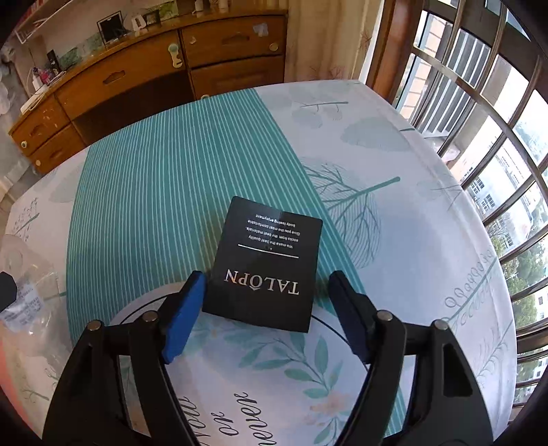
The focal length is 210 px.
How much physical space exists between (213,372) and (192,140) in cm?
19.1

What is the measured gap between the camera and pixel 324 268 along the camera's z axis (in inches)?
5.02

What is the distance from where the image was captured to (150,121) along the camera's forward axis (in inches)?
8.12

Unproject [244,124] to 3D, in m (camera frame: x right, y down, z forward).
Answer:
(-0.023, -0.090, 0.194)

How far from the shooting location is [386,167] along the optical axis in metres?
0.169

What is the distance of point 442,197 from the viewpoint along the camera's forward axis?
0.509ft

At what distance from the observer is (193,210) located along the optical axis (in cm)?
14.8

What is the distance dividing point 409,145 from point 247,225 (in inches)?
7.86

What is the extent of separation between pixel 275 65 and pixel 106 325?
816mm

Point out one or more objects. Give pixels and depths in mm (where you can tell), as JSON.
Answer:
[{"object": "barred window", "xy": [486, 137]}, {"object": "bottle", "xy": [23, 294]}, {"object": "sheet", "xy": [171, 178], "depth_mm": 162}]

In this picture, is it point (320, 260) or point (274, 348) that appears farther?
point (320, 260)

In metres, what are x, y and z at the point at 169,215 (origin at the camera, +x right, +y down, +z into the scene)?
(-0.073, 0.000, 0.146)

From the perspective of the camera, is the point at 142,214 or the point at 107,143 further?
the point at 107,143

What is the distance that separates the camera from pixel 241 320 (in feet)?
0.350

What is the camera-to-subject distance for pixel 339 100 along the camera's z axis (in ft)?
0.724

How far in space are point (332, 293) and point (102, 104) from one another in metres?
0.847

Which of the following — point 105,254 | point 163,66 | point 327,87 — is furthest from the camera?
point 163,66

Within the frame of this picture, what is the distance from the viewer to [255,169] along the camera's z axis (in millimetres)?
165
